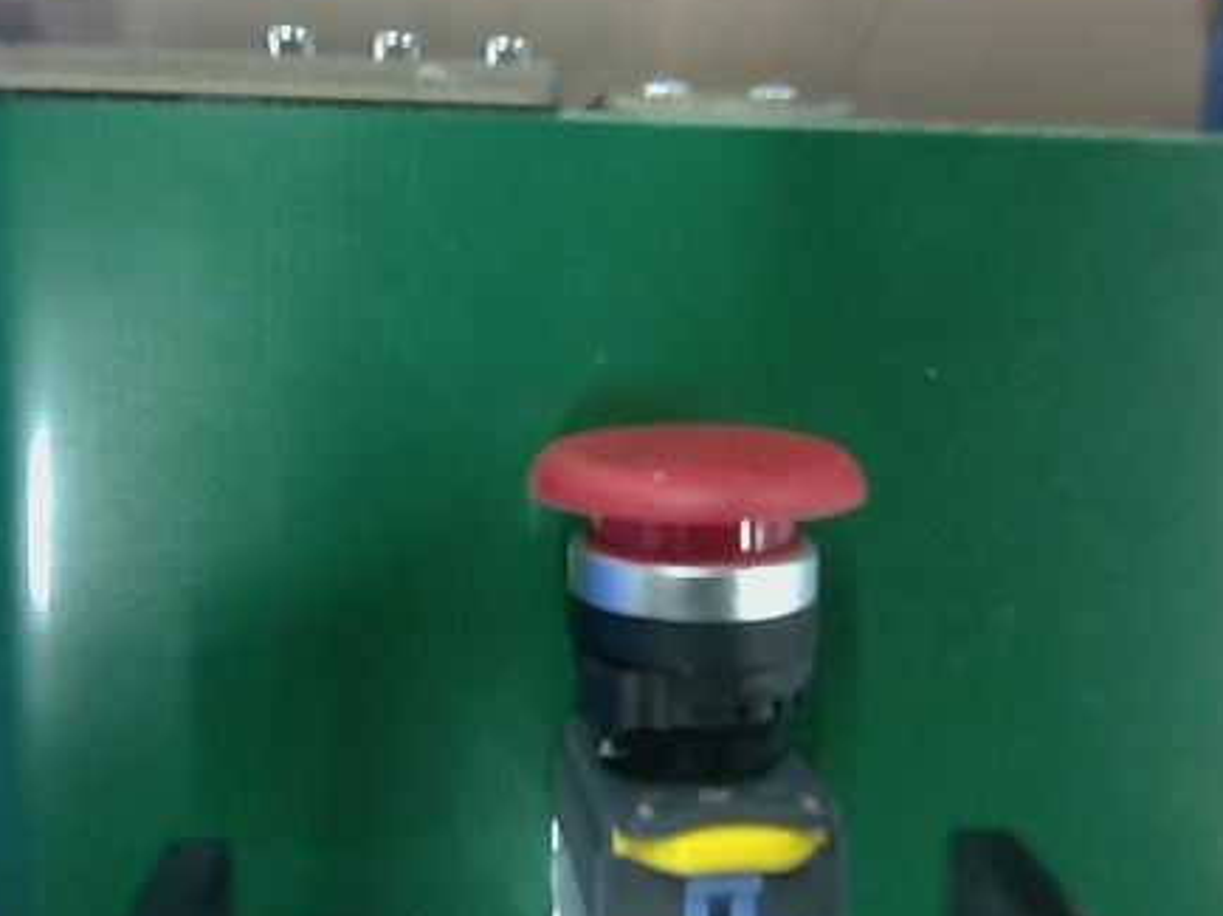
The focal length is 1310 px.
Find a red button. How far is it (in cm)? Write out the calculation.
Position in the image: (683, 491)
Endpoints: (534, 494), (863, 494)
Apparent size = 863 − 534 = 329 px
True size ≈ 4.1 cm
Distance = focal length × true size ÷ apparent size = 1310 × 4.1 ÷ 329 = 16.3 cm
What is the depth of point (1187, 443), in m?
0.176
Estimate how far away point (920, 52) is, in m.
0.241
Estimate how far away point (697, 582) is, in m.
0.152
